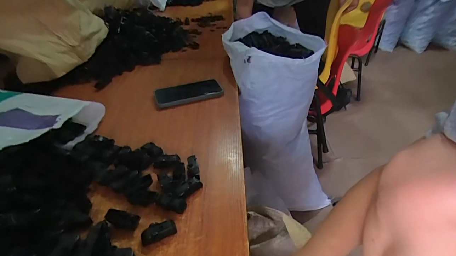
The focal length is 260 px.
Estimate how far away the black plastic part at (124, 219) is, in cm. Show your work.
Edge pixels: (105, 215), (138, 224)
Actual size ≈ 4.8 cm
Size in pixels = sqrt((138 - 105)^2 + (224 - 215)^2) = 34 px
Depth = focal length * actual size / size in pixels = 260 * 4.8 / 34 = 36.7 cm
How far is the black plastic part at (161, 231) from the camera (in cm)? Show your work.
Edge pixels: (141, 237), (175, 224)
Actual size ≈ 5.0 cm
Size in pixels = sqrt((175 - 141)^2 + (237 - 224)^2) = 36 px
Depth = focal length * actual size / size in pixels = 260 * 5.0 / 36 = 36.1 cm
